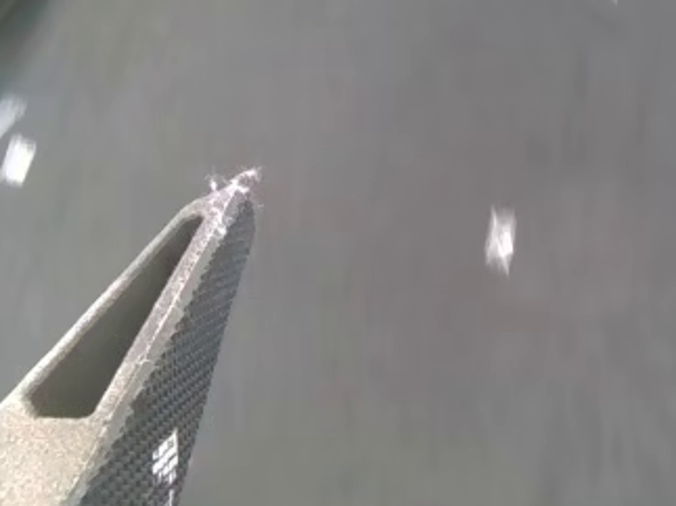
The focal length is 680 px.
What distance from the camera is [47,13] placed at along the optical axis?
0.512 m

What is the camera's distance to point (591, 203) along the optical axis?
371 millimetres

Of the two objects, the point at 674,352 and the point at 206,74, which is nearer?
the point at 674,352

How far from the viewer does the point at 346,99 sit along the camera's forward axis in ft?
1.403

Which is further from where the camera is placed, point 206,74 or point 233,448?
point 206,74

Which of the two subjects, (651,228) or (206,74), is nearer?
(651,228)

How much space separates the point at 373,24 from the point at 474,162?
0.387 ft

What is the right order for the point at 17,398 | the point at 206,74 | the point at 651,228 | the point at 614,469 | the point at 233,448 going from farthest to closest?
the point at 206,74, the point at 233,448, the point at 651,228, the point at 614,469, the point at 17,398

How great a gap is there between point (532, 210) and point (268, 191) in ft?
0.520

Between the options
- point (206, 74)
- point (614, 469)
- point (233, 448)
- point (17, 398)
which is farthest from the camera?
point (206, 74)

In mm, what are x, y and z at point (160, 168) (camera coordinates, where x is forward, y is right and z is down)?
(446, -108, -53)

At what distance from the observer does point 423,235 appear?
391 millimetres

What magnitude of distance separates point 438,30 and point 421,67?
2.9 cm

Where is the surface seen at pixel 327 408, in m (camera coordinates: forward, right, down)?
(0.377, -0.004, 0.085)

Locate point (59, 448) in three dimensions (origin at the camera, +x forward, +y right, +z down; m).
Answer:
(0.083, -0.031, 0.022)

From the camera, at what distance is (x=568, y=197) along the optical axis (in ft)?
1.232

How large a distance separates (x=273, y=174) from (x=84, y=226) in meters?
0.123

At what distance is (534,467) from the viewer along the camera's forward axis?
339 millimetres

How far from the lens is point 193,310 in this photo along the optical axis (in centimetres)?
10.7

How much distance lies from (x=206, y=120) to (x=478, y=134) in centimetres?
17.3

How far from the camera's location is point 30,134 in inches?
19.00

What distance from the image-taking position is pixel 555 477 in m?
0.335

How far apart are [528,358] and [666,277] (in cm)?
8.8
